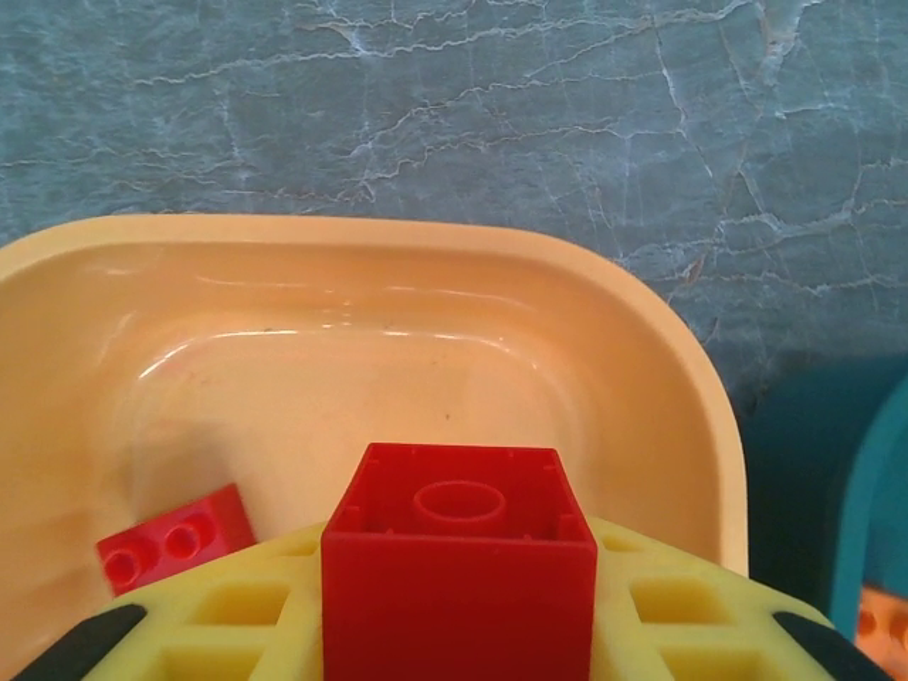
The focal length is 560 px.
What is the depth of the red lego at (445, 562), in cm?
5.5
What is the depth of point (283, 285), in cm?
13.9
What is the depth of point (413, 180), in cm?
17.2
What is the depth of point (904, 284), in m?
0.177
